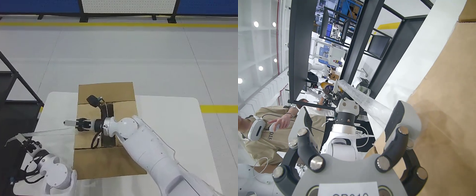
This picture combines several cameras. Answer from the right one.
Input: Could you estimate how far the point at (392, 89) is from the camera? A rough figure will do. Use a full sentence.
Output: Looking through the camera, the point at (392, 89) is about 16in away.
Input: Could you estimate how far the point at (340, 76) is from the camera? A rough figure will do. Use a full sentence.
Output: Looking through the camera, the point at (340, 76) is about 33in away.
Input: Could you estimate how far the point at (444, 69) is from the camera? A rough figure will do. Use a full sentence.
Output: Looking through the camera, the point at (444, 69) is about 4in away.
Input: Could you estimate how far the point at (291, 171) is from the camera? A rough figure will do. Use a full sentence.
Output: Looking through the camera, the point at (291, 171) is about 3in away.
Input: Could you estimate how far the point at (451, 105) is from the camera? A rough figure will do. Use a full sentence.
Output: Looking through the camera, the point at (451, 105) is about 4in away.
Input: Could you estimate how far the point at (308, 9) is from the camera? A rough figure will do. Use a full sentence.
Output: Looking through the camera, the point at (308, 9) is about 18in away.
